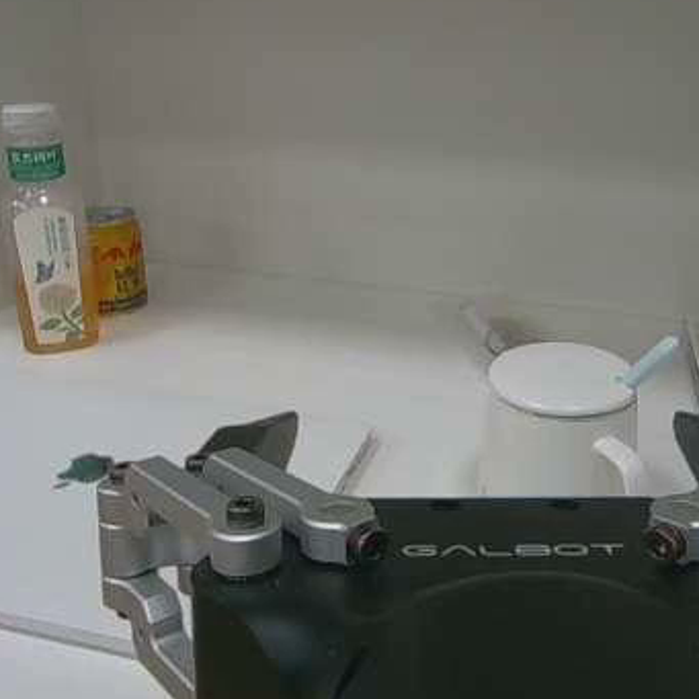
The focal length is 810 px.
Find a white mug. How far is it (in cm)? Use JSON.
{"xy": [562, 415], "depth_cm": 41.6}
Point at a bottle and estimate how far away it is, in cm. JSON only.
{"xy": [48, 251], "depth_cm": 64.1}
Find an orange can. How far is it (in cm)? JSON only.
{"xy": [111, 226], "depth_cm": 72.0}
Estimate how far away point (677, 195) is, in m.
0.721
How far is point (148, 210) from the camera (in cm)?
86.5
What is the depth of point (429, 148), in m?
0.765
